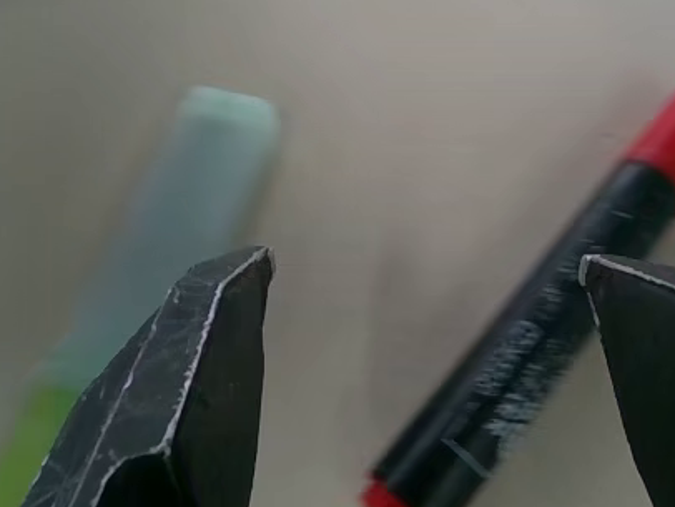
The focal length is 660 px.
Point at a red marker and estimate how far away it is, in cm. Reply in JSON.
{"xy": [554, 316], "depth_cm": 12.7}
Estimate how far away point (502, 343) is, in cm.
12.7
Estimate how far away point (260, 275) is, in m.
0.096
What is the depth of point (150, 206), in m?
0.156
